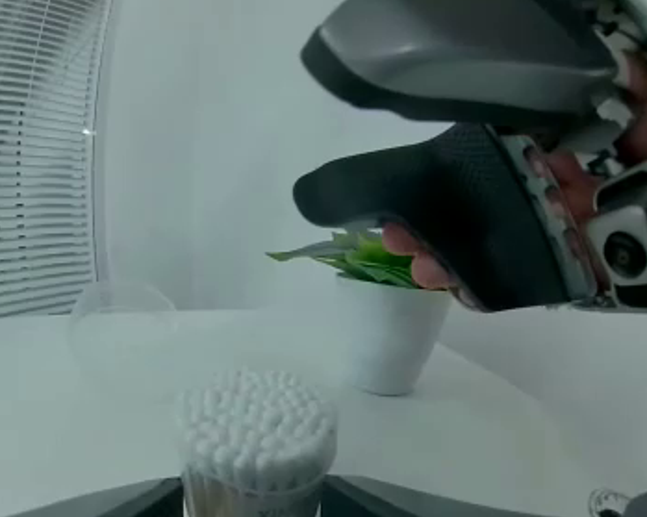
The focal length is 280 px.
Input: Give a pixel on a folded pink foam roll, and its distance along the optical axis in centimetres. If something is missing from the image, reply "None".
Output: None
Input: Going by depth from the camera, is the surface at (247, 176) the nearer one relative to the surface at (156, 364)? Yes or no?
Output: No.
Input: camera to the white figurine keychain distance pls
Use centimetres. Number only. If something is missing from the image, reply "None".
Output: None
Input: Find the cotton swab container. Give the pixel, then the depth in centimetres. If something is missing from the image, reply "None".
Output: (256, 456), 5.8 centimeters
